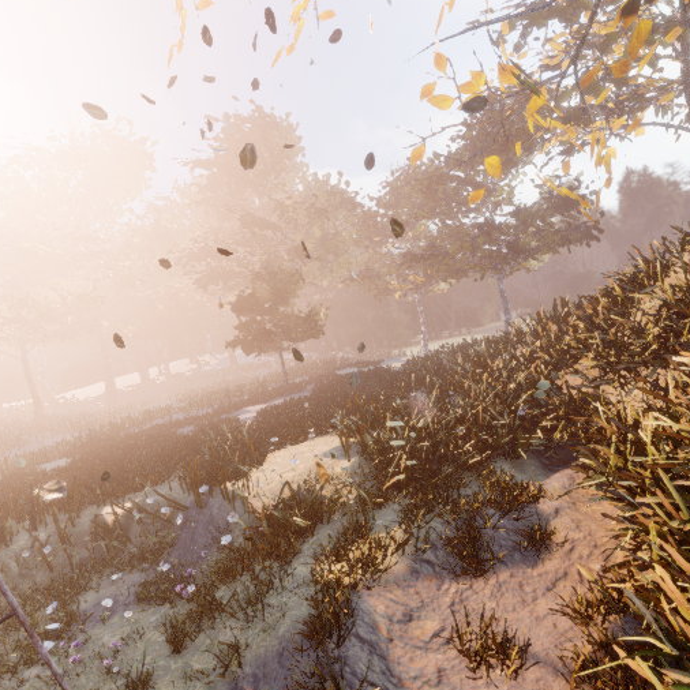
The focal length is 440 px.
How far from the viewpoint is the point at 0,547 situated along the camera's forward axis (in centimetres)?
1149

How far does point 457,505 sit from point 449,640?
3.41 m

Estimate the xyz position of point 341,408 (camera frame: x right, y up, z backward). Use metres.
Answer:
(-0.17, -2.76, -19.09)

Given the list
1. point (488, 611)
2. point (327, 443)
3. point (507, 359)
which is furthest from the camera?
point (507, 359)

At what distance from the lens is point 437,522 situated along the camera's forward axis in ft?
29.9

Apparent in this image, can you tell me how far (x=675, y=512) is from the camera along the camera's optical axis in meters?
5.72

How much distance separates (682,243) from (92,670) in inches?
656

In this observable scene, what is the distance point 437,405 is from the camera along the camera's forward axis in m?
13.3

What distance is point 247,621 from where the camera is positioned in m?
7.16

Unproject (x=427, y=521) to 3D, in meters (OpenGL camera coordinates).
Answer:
(1.72, -3.70, -9.25)

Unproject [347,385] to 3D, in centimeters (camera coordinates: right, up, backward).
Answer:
(10, -243, -2643)

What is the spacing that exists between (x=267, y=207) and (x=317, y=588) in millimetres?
47701

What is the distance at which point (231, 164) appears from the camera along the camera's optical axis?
43.3 metres

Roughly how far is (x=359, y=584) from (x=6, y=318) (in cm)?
4748

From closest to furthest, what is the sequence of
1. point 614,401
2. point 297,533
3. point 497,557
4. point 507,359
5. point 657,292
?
point 497,557 < point 297,533 < point 614,401 < point 657,292 < point 507,359

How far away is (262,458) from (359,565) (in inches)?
245

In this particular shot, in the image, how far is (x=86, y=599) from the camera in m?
9.86

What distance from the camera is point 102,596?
9.82 metres

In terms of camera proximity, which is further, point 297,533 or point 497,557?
point 297,533

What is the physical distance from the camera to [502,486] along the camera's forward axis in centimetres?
992

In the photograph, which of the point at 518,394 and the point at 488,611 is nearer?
the point at 488,611

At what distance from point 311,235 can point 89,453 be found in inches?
1306

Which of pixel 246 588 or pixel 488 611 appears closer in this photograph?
pixel 488 611
